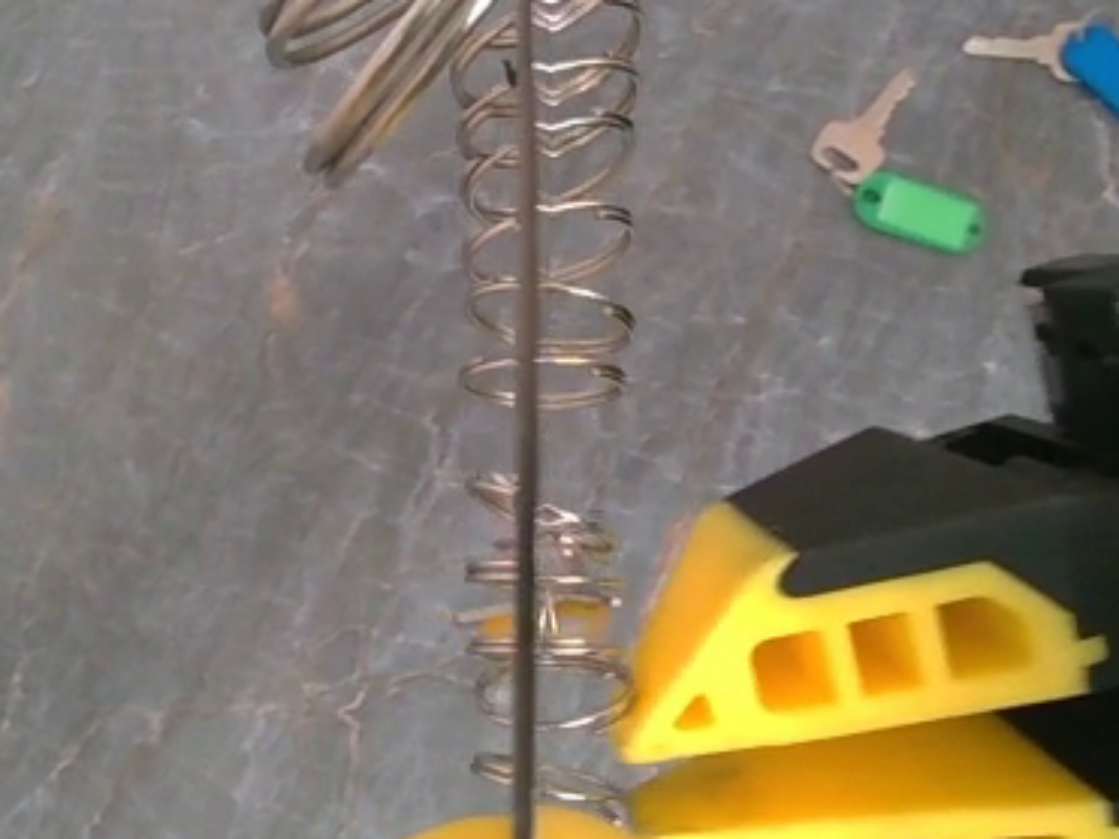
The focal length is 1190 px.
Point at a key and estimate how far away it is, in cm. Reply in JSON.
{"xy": [852, 140], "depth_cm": 44.6}
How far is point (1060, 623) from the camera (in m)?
0.145
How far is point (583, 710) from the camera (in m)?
0.403
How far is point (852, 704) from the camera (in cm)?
15.3
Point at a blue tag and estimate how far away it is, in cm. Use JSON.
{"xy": [1099, 61], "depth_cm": 44.3}
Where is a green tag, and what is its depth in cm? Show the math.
Position in the image: (918, 212)
Opposite edges: (858, 193), (982, 232)
Size in the image = sqrt((982 - 858)^2 + (232 - 193)^2) = 130 px
True size: about 4.7 cm
Depth = focal length * true size / size in the image = 1190 * 4.7 / 130 = 43.0 cm
